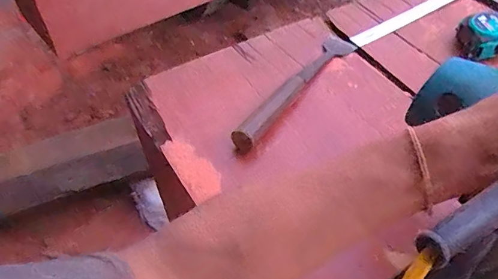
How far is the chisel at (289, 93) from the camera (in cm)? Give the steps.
Opposite edges: (235, 147), (346, 41)
True size ~ 22.8 cm
Apparent size = sqrt((346 - 235)**2 + (147 - 41)**2) = 153 px
Focal length ~ 430 px
Distance from the camera = focal length * true size / apparent size = 430 * 22.8 / 153 = 64.1 cm
